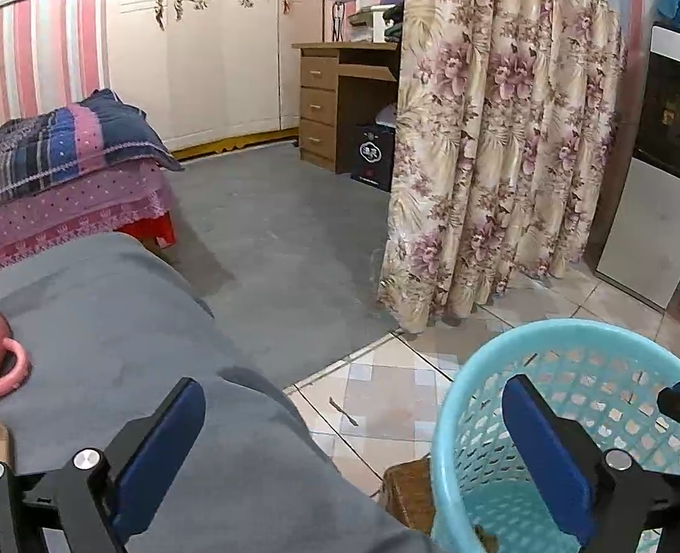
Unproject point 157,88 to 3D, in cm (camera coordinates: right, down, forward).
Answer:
(-116.2, -118.4, 200.4)

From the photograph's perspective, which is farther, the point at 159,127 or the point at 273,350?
the point at 159,127

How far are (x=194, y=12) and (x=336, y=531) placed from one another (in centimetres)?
266.4

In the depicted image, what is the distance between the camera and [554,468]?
0.234 feet

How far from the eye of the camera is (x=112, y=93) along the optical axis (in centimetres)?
182.3

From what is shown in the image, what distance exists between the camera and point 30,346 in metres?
0.237

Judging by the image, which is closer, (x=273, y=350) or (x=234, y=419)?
(x=234, y=419)

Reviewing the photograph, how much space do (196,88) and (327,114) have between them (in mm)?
969

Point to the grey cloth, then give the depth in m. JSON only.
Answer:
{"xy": [167, 316], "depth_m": 0.284}

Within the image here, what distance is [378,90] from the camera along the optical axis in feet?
6.227

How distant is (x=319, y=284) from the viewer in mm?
1198

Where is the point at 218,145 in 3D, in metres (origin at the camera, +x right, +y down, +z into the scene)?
(-0.849, -0.910, 2.454)

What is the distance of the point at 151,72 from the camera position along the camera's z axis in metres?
1.921

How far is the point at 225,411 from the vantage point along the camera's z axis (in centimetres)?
21.1

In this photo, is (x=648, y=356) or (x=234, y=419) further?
(x=648, y=356)

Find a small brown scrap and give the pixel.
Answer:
(487, 539)

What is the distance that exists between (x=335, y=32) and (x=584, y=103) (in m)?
1.913

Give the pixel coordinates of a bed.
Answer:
(12, 180)

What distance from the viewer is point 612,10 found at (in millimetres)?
683

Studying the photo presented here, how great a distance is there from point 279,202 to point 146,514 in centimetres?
173.1
